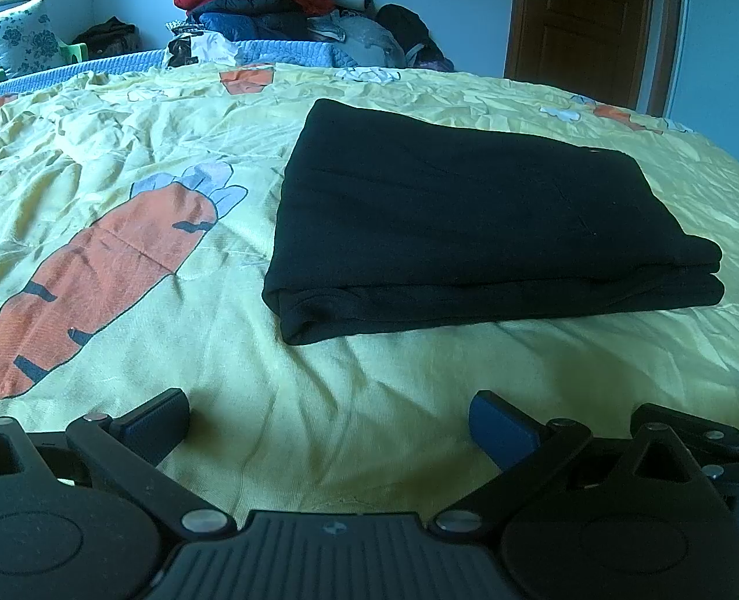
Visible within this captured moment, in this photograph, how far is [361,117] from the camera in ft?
0.991

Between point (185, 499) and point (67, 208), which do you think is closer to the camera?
point (185, 499)

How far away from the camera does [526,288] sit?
0.180 m

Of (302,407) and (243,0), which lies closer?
(302,407)

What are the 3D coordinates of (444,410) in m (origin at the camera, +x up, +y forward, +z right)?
(-0.039, 0.148, 0.027)

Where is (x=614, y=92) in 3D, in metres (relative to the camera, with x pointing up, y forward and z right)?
(1.171, 1.989, 1.429)

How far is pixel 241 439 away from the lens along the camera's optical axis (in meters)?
0.133

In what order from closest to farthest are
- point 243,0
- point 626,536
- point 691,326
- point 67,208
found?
point 626,536
point 691,326
point 67,208
point 243,0

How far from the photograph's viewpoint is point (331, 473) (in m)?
0.126

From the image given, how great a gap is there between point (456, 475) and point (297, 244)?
115 millimetres

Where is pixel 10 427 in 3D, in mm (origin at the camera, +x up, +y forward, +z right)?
(-30, 71, -81)

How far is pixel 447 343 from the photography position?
0.172 m

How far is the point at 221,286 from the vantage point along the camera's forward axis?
194mm

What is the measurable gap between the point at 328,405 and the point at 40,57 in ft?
7.620

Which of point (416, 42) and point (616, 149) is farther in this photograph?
point (416, 42)

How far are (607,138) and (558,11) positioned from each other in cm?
201.0

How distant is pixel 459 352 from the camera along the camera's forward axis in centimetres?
16.9

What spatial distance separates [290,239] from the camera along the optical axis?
0.623 ft

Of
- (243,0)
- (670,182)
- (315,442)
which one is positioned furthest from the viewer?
(243,0)

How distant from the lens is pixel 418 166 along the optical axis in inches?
10.50

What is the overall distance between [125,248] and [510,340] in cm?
20.6

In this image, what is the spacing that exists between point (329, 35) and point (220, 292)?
1874mm

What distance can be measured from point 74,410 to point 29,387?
2.9 centimetres
